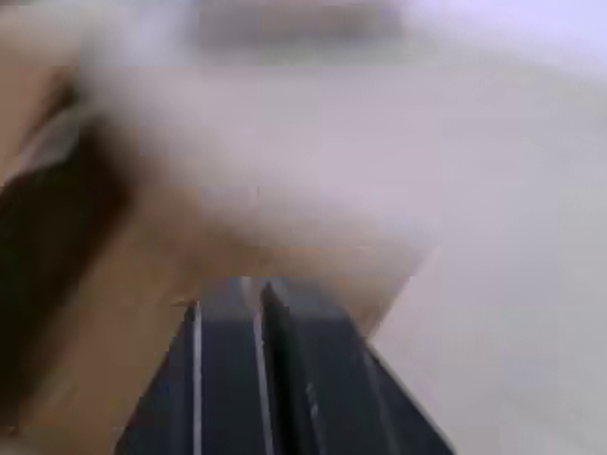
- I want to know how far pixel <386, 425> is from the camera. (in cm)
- roughly 6.8 centimeters
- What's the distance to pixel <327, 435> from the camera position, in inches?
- roughly 2.6 inches
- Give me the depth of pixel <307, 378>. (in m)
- roughly 0.071 meters
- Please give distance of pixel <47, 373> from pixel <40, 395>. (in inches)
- roughly 0.2 inches
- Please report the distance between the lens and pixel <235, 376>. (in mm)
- roughly 71 millimeters
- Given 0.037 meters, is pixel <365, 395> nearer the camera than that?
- no
